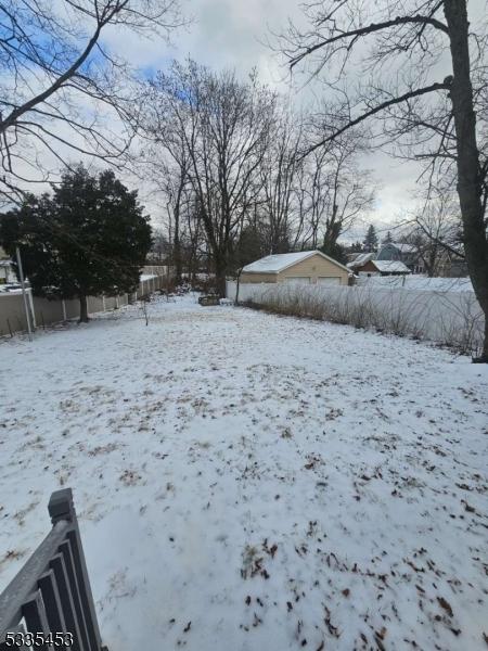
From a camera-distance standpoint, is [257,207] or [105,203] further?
[257,207]

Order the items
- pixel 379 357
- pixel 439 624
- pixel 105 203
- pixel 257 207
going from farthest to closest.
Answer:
pixel 257 207 > pixel 105 203 > pixel 379 357 > pixel 439 624

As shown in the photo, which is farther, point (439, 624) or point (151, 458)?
point (151, 458)

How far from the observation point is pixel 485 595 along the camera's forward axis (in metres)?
1.78

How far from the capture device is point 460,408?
4117 millimetres

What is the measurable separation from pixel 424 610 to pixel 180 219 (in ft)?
99.9

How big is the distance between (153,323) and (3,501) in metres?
9.16

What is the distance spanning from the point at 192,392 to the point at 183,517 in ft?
7.94

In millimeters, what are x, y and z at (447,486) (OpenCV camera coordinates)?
(1805, 1429, 2652)

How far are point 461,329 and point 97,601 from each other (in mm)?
8947

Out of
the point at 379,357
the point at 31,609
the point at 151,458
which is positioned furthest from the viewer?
the point at 379,357

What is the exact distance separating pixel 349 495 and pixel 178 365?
4.25 m

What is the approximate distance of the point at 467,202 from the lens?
4.47 metres

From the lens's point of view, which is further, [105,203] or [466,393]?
[105,203]

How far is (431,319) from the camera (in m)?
8.54

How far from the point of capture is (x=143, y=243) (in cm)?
1209

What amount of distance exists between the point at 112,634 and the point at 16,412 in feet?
11.4

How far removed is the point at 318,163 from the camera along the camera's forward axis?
548 cm

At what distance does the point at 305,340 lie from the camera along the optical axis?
838 centimetres

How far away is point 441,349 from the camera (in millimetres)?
7344

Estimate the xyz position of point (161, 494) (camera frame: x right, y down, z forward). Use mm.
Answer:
(-725, 1474, 2611)

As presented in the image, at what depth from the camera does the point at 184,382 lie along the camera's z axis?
515 centimetres

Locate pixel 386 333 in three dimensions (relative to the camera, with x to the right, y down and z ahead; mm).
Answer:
(4481, 256, 9391)
